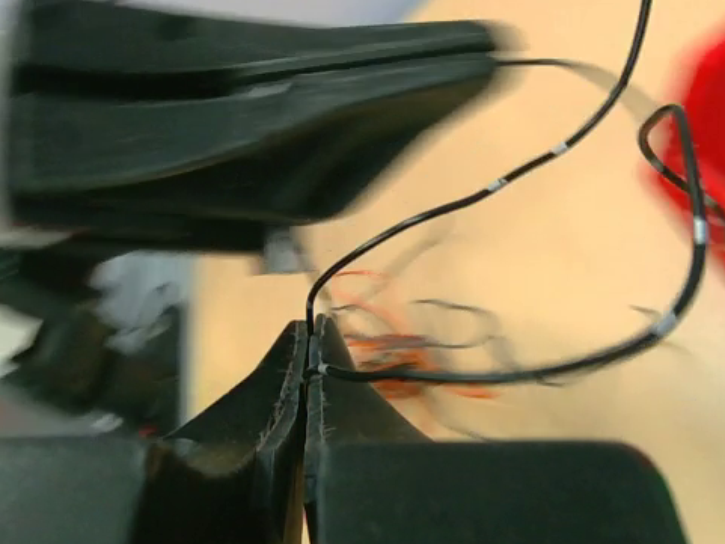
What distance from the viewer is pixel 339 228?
49.0 centimetres

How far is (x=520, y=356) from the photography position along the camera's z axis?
0.323m

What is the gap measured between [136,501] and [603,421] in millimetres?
282

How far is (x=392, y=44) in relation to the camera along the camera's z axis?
14.2 centimetres

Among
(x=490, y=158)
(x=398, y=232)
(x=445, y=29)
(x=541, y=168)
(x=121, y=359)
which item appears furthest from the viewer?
(x=121, y=359)

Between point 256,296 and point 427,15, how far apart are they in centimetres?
30.2

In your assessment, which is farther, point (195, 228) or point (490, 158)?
point (490, 158)

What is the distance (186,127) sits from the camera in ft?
0.477

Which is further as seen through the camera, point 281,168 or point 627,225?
point 627,225

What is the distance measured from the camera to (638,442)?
0.266 m

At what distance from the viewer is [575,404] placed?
0.292 meters

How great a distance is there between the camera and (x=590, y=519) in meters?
0.032

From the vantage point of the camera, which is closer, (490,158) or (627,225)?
(627,225)

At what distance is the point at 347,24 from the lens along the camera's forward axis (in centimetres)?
62.0

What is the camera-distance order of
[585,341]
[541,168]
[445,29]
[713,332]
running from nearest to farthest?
1. [445,29]
2. [713,332]
3. [585,341]
4. [541,168]

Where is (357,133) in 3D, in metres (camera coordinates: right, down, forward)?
(-0.001, -0.038, 0.162)

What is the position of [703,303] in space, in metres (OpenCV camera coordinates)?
(0.152, 0.014, 0.273)

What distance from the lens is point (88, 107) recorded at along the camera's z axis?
14.4cm

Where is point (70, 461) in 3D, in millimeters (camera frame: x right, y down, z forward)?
(-16, 11, 33)

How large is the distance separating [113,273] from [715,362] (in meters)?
0.742

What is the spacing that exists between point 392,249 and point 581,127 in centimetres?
14.9

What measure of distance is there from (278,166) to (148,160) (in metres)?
0.036

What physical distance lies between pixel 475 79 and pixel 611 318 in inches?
7.73
